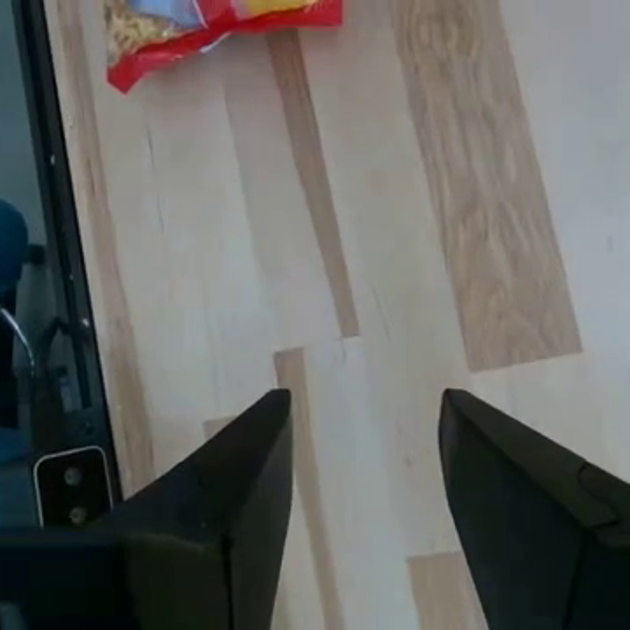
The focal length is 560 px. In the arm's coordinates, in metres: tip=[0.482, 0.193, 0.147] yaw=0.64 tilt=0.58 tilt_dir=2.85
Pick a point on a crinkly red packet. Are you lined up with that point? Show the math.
Crinkly red packet: pixel (160, 28)
Going straight down, the gripper lands at: (458, 391)
Offset right in the image ≈ -0.124 m
Offset up in the image ≈ 0.163 m
Image right, in the arm's axes = (cos(yaw), sin(yaw)) = (cos(0.64), sin(0.64)) = (0.802, 0.597)
Image up, in the arm's axes = (-sin(yaw), cos(yaw)) = (-0.597, 0.802)
Move = offset right × image right + offset up × image up = -0.124 × (0.802, 0.597) + 0.163 × (-0.597, 0.802) = (-0.197, 0.057) m
New position = tip + move = (0.482, 0.193) + (-0.197, 0.057) = (0.285, 0.250) m
Distance to move = √((-0.197)² + 0.057²) = 0.205 m
Lined up (within 0.02 m)? 0.205 ≥ 0.02, so no
